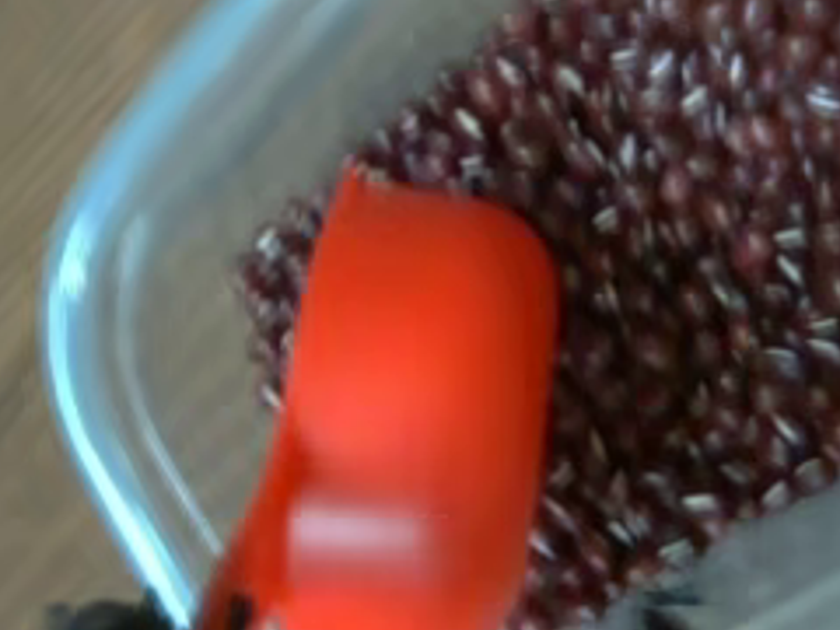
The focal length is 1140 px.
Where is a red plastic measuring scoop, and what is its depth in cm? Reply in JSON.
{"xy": [379, 551], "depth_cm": 14.5}
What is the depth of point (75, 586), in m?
0.292
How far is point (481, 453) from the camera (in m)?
0.151
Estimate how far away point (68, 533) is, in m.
0.291
